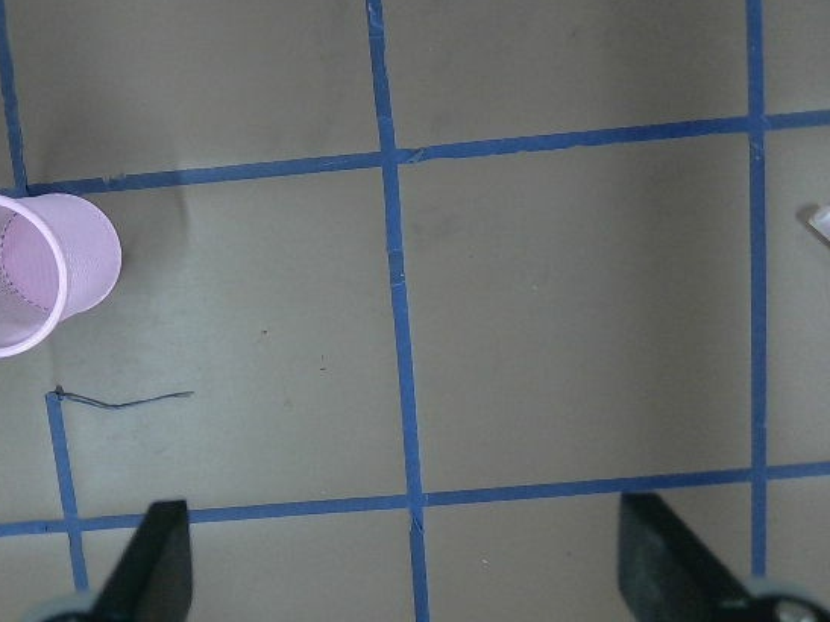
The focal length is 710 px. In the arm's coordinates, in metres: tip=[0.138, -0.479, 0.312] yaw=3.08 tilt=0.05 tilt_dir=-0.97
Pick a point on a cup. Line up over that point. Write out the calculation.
Cup: pixel (5, 275)
Spot straight below the gripper: (380, 308)
Gap right in the picture ≈ -0.248 m
Gap up in the picture ≈ 0.029 m
Picture right, in the arm's axes = (cos(yaw), sin(yaw)) = (cos(3.08), sin(3.08)) = (-0.998, 0.062)
Picture up, in the arm's axes = (-sin(yaw), cos(yaw)) = (-0.062, -0.998)
Move = gap right × picture right + gap up × picture up = -0.248 × (-0.998, 0.062) + 0.029 × (-0.062, -0.998) = (0.246, -0.044) m
New position = tip + move = (0.138, -0.479) + (0.246, -0.044) = (0.384, -0.523) m
Length of the move = √(0.246² + (-0.044)²) = 0.250 m
Already lined up (within 0.02 m)? 0.250 ≥ 0.02, so no
